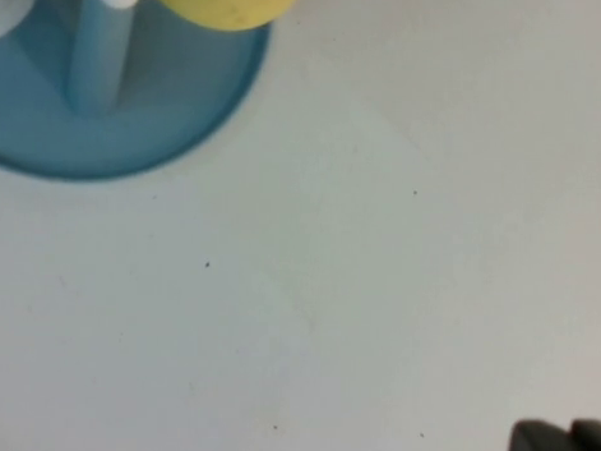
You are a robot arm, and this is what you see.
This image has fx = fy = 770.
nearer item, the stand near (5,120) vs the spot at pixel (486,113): The stand near (5,120)
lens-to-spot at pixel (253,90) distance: 39 centimeters
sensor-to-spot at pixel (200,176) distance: 38 centimeters
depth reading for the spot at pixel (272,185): 39 centimeters
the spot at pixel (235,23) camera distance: 32 centimeters
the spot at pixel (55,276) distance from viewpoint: 35 centimeters
